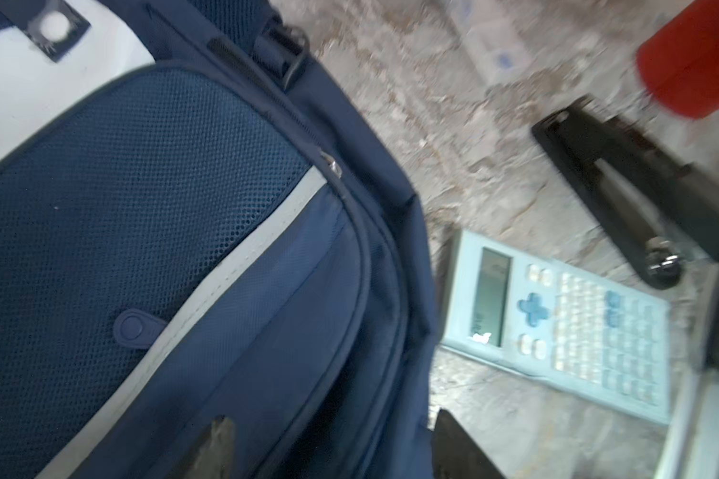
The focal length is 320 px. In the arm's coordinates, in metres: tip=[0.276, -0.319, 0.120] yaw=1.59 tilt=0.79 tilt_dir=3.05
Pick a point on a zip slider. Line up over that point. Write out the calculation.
Zip slider: at (328, 158)
Where the gripper would land: (308, 393)
Gap right in the image ≈ 0.005 m
Gap up in the image ≈ 0.107 m
Image right, in the arm's axes = (cos(yaw), sin(yaw)) = (cos(1.59), sin(1.59)) = (-0.019, 1.000)
Image up, in the arm's axes = (-sin(yaw), cos(yaw)) = (-1.000, -0.019)
Move = gap right × image right + gap up × image up = 0.005 × (-0.019, 1.000) + 0.107 × (-1.000, -0.019) = (-0.107, 0.003) m
Goal = tip + move = (0.276, -0.319) + (-0.107, 0.003) = (0.169, -0.316) m
Distance to move = √((-0.107)² + 0.003²) = 0.107 m
Already lined up (within 0.02 m)? 0.107 ≥ 0.02, so no
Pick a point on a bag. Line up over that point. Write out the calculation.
Bag: at (156, 252)
Where the gripper would land: (308, 393)
Gap right in the image ≈ -0.067 m
Gap up in the image ≈ 0.058 m
Image right, in the arm's axes = (cos(yaw), sin(yaw)) = (cos(1.59), sin(1.59)) = (-0.019, 1.000)
Image up, in the arm's axes = (-sin(yaw), cos(yaw)) = (-1.000, -0.019)
Move = gap right × image right + gap up × image up = -0.067 × (-0.019, 1.000) + 0.058 × (-1.000, -0.019) = (-0.057, -0.068) m
Goal = tip + move = (0.276, -0.319) + (-0.057, -0.068) = (0.219, -0.387) m
Distance to move = √((-0.057)² + (-0.068)²) = 0.089 m
Already lined up (within 0.02 m)? 0.089 ≥ 0.02, so no
